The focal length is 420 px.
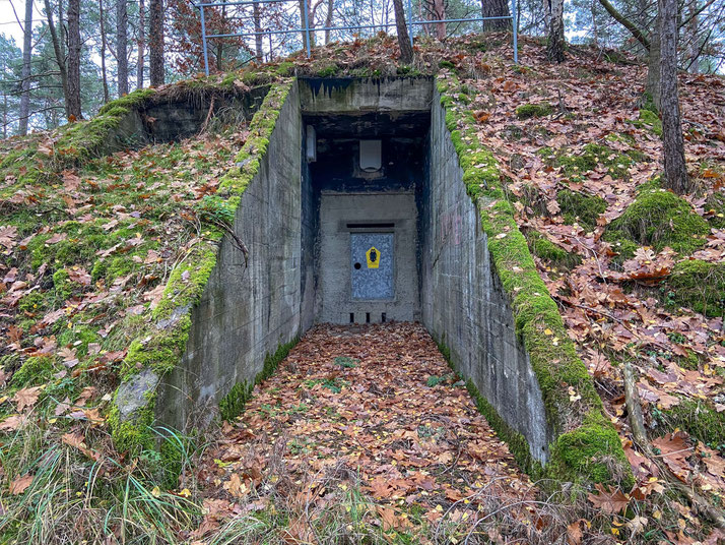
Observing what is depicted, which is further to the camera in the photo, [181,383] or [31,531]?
[181,383]

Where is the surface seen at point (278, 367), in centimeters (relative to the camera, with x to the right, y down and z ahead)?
(-129, 146, 650)

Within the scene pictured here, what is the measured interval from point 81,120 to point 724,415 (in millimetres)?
11466

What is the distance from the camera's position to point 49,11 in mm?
10531

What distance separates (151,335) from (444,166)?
527cm

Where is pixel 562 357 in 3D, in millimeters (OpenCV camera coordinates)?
(1461, 621, 3092)

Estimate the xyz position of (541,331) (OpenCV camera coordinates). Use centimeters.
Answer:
(139, 46, 327)

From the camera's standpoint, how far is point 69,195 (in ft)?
17.9

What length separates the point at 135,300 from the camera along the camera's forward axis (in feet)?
12.6

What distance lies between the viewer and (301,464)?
3465mm

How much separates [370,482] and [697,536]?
202 centimetres

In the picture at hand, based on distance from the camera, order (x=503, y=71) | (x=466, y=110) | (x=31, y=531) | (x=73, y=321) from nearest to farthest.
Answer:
(x=31, y=531)
(x=73, y=321)
(x=466, y=110)
(x=503, y=71)

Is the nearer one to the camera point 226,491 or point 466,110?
point 226,491

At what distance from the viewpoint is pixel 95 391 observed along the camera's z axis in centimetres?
316

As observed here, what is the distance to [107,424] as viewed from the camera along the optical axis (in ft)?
9.57

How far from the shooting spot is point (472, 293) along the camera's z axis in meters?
5.02

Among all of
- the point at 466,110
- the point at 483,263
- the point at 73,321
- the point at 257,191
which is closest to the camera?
the point at 73,321

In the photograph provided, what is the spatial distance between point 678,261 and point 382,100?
237 inches

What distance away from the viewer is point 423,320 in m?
9.75

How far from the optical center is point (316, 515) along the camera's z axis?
8.73 ft

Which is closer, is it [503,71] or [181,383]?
[181,383]

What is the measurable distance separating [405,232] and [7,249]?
779 cm

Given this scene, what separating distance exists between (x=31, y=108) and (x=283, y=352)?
2403 centimetres
